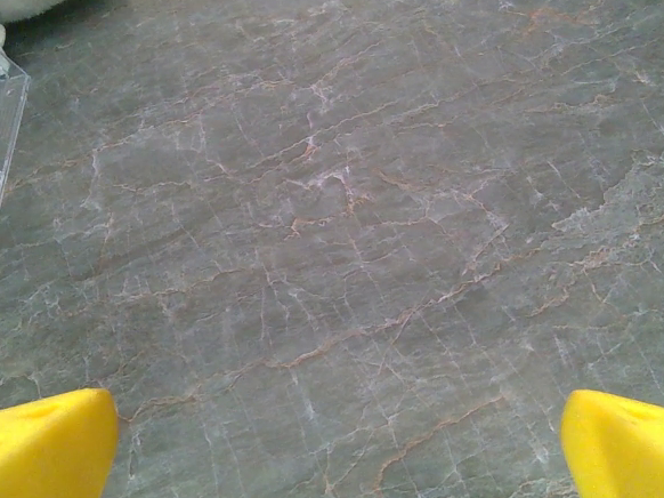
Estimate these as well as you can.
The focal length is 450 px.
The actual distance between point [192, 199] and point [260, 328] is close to 0.09 meters.
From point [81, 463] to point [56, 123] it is 0.29 meters.
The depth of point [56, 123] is 0.30 meters.
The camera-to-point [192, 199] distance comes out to 0.25 meters.
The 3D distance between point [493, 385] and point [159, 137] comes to 0.24 meters.
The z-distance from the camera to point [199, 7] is 0.34 meters.
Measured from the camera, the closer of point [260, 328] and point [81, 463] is point [81, 463].
